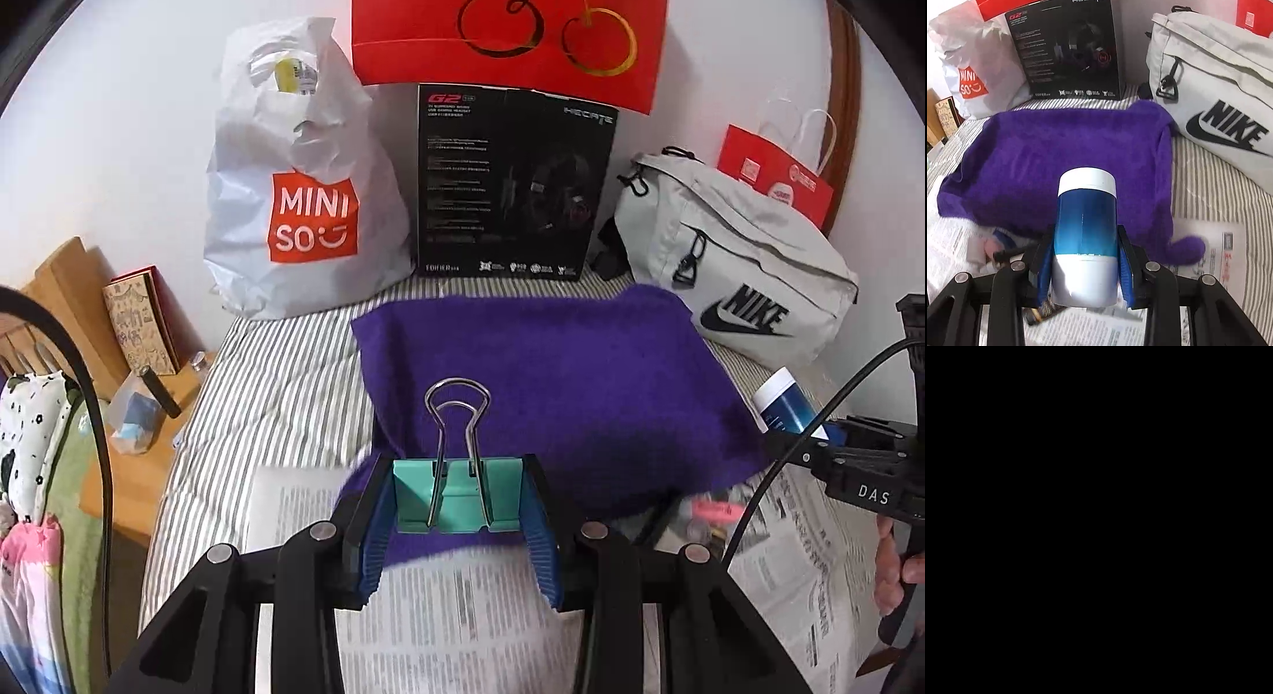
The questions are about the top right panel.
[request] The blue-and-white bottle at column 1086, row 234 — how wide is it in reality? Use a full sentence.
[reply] From the image, the width of the blue-and-white bottle at column 1086, row 234 is estimated at 3.3 centimeters.
